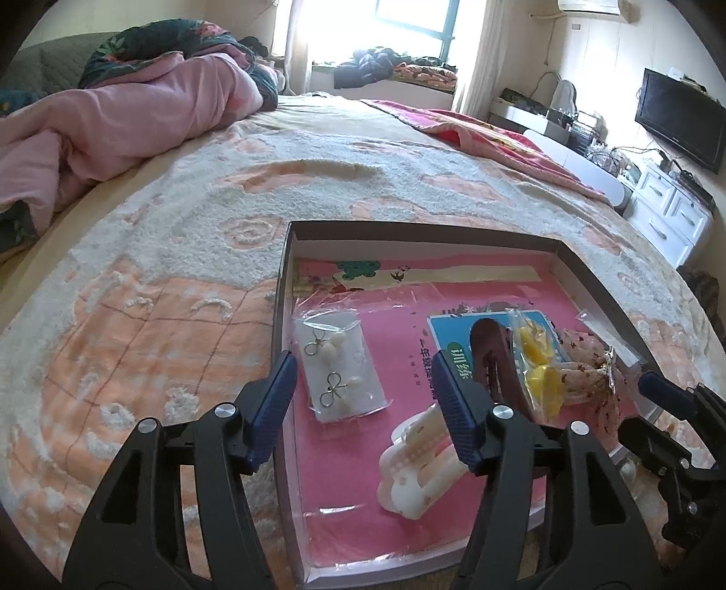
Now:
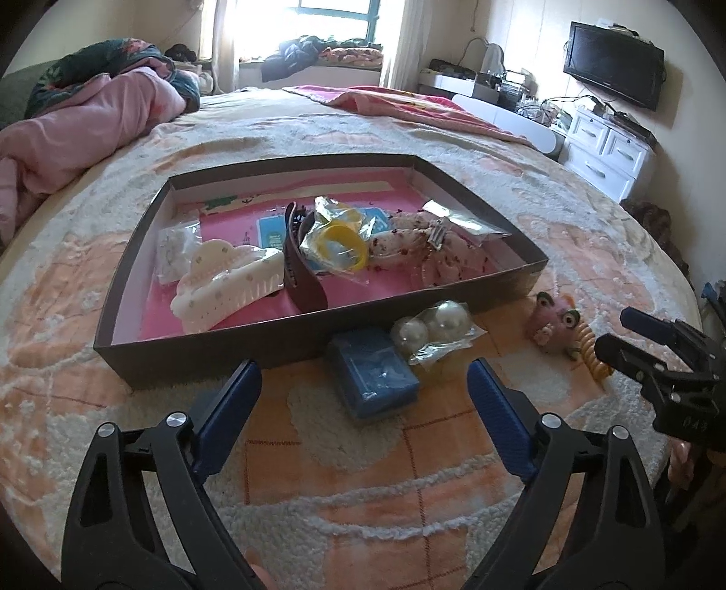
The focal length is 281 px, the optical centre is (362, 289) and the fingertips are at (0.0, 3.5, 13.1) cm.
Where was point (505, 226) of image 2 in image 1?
[641, 350]
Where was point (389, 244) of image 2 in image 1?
[575, 382]
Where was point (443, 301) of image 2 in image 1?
[624, 462]
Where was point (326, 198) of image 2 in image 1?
[514, 310]
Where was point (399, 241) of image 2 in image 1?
[584, 380]
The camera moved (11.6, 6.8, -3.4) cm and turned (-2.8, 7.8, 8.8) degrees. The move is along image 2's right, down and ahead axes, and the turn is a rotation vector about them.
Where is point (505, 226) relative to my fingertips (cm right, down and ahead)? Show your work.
Same point in image 1: (641, 350)
Lens distortion: too large to triangulate
Estimated depth ≈ 22.4 cm
Right of the camera ≈ 12.9 cm
Down from the camera ≈ -5.6 cm
Offset = (right, down, depth) - fingertips = (12.9, -5.6, 22.4) - (0.0, 3.5, 13.1) = (12.9, -9.1, 9.3) cm
Would the fingertips close on that exact spot? no
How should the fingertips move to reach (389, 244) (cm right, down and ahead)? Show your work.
Same point in image 1: (575, 382)
Lens distortion: too large to triangulate
Estimated depth ≈ 20.1 cm
Right of the camera = (x - centre x) × depth / focal length = (389 - 362) × 20.1 / 281 = 1.9 cm
Down from the camera = (y - centre y) × depth / focal length = (244 - 289) × 20.1 / 281 = -3.2 cm
Offset = (right, down, depth) - fingertips = (1.9, -3.2, 20.1) - (0.0, 3.5, 13.1) = (1.9, -6.7, 7.0) cm
Would the fingertips close on that exact spot? no
